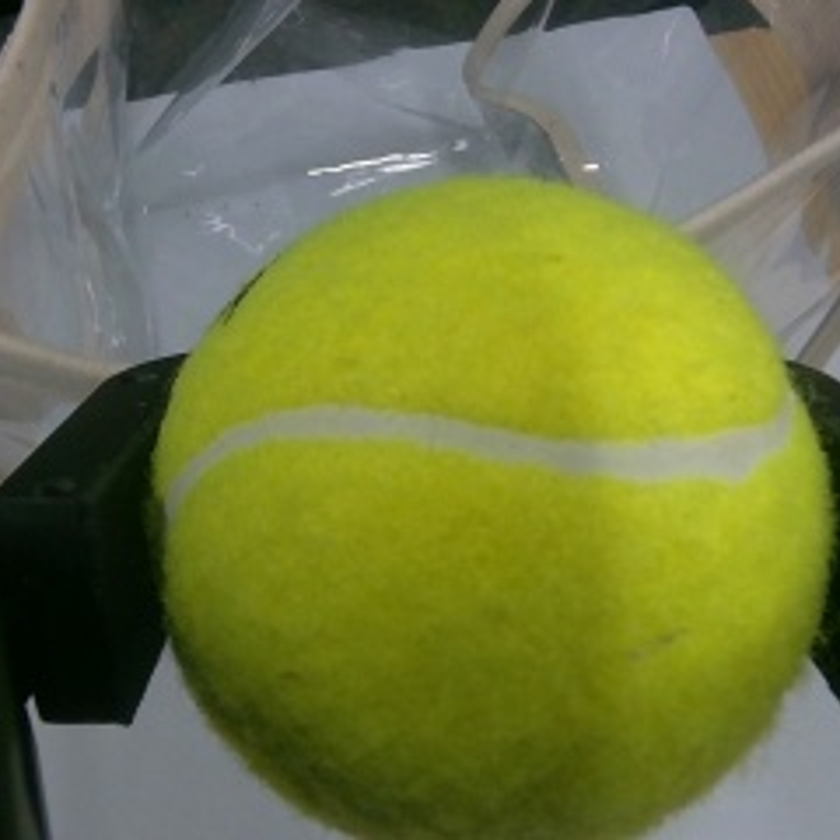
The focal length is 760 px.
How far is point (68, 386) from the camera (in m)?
0.097
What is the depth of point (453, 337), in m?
0.064
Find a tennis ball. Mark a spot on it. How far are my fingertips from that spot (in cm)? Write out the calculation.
Where the fingertips would meet: at (465, 464), depth ≈ 11.2 cm
Tennis ball: at (491, 509), depth ≈ 6.0 cm
Forward = object depth − fingertip depth = 6.0 − 11.2 = -5.2 cm
Right of the fingertips ≈ -0.2 cm
Down from the fingertips ≈ 0.1 cm
Total distance = √(forward² + right² + down²) = √((-5.2)² + (-0.2)² + 0.1²) = 5.2 cm
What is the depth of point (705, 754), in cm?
6.5
